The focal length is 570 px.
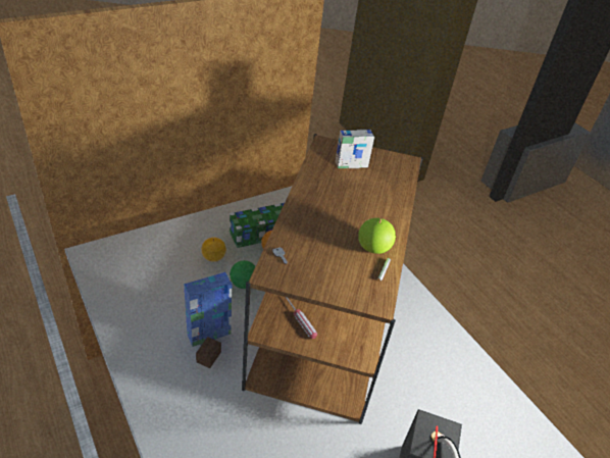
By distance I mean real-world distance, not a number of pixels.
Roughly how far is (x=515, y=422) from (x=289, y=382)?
1.633 ft

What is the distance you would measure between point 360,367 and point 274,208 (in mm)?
618

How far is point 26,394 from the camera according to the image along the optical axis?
1.880 meters

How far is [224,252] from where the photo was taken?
1481 mm

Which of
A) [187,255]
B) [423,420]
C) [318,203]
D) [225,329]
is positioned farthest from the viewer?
[187,255]

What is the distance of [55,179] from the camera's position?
4.881 ft

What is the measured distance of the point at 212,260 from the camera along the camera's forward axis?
1.473 meters

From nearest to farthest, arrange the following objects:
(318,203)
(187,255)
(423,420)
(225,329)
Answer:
1. (423,420)
2. (318,203)
3. (225,329)
4. (187,255)

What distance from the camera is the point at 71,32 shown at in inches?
50.30

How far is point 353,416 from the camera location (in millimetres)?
1188

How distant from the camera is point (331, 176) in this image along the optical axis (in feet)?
4.111

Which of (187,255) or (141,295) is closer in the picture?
(141,295)

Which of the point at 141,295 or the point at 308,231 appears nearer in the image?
the point at 308,231

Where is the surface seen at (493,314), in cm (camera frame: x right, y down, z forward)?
(78.0, 35.5, 235.3)

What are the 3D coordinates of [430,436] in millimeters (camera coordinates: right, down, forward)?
(228, 375, 1027)

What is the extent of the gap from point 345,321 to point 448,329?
36.7cm

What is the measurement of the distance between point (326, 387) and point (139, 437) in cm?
40.1

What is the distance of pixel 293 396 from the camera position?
3.969 feet

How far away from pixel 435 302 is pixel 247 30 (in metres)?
0.871

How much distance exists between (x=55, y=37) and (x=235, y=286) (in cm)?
71.6

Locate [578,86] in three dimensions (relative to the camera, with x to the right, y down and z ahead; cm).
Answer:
(126.8, -66.1, 263.5)

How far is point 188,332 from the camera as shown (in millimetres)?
1293
